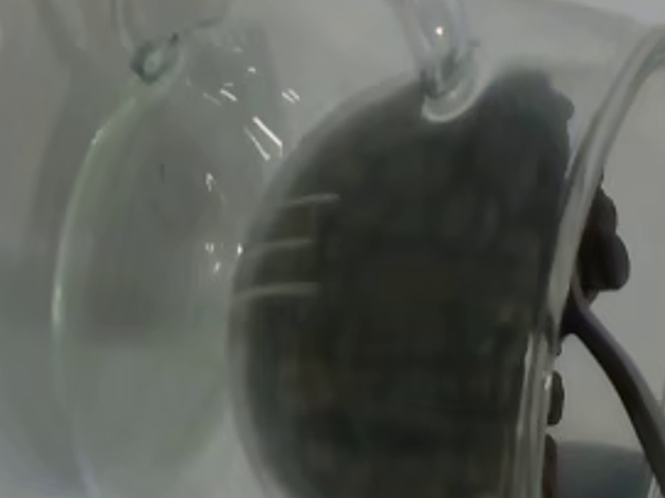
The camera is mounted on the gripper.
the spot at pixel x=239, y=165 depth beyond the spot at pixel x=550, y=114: 7.5 centimetres.
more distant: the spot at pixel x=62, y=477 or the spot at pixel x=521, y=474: The spot at pixel x=62, y=477.
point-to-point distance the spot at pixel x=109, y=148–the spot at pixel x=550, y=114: 7.4 centimetres.
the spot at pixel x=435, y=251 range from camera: 18.7 centimetres.
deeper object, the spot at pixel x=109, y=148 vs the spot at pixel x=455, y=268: The spot at pixel x=109, y=148.
